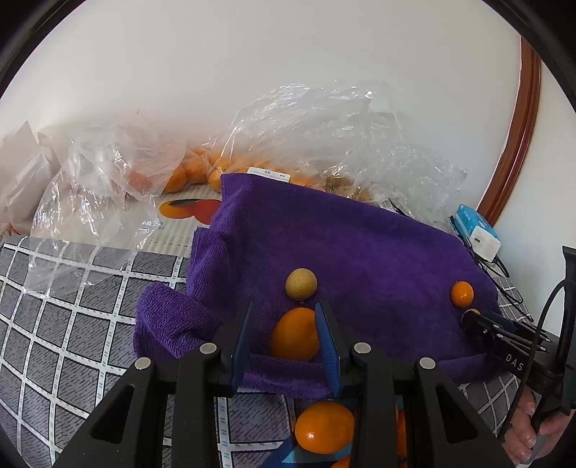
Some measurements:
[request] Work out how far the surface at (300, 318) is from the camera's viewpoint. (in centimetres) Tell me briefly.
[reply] In this image, the depth of the surface at (300, 318) is roughly 12.9 cm.
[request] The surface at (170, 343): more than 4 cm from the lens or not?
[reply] Yes.
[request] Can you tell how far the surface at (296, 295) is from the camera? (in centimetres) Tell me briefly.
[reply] The camera is separated from the surface at (296, 295) by 16.3 cm.
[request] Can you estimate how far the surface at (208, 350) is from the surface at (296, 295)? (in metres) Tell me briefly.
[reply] The estimated distance from the surface at (208, 350) to the surface at (296, 295) is 0.097 m.
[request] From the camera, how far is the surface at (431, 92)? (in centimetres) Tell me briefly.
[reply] In this image, the depth of the surface at (431, 92) is roughly 27.4 cm.
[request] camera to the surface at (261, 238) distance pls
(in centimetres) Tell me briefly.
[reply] From the lens, the surface at (261, 238) is about 21.2 cm away.
